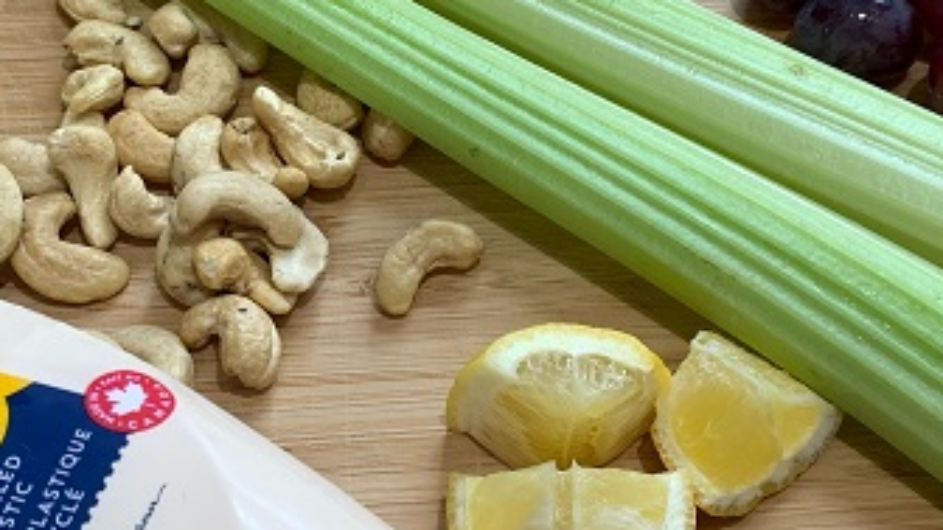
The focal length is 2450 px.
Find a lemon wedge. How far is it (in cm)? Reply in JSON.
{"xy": [571, 525], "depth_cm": 36.9}
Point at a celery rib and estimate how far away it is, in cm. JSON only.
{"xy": [857, 332], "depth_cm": 38.9}
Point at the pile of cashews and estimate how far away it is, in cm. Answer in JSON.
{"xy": [105, 152], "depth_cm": 41.1}
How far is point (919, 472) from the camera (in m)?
0.39
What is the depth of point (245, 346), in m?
0.39
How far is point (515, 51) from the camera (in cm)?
43.2
